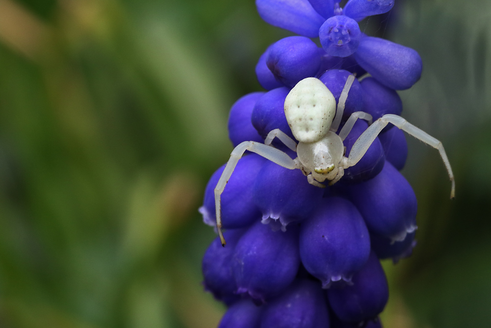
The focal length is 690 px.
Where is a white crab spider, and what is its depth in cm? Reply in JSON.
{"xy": [320, 138], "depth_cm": 5.0}
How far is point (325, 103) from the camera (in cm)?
4.5
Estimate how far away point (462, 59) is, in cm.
4.7
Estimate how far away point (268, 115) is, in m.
0.05
